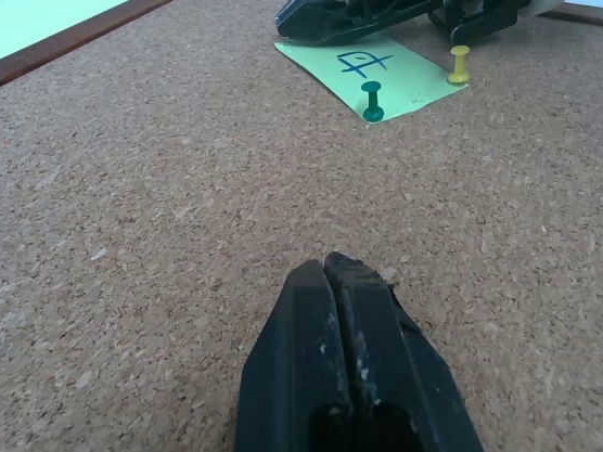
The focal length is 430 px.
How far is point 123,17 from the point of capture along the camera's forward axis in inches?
8.86

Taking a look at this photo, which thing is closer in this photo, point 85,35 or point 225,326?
point 225,326

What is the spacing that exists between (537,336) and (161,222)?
0.100 m

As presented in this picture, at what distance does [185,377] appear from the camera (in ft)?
0.295

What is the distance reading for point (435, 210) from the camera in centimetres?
12.5

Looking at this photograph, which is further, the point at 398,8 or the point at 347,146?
the point at 398,8

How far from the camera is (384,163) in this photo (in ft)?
0.459

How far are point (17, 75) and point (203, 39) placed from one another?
8.4 centimetres

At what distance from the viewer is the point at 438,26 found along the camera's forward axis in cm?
20.7

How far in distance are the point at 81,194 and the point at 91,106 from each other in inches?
2.08

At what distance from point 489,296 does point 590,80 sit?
12.9 cm

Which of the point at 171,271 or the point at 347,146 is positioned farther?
the point at 347,146

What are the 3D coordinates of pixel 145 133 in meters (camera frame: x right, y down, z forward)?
(-0.056, -0.033, 0.152)

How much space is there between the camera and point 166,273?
0.109 metres

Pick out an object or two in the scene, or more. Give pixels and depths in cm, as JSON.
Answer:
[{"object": "yellow pushpin", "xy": [460, 64], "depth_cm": 17.0}, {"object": "green pushpin", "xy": [372, 101], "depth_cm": 15.5}]

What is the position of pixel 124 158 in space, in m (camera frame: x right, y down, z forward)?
(-0.060, -0.023, 0.142)

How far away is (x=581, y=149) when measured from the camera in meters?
0.145

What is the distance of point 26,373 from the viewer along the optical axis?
0.090 m
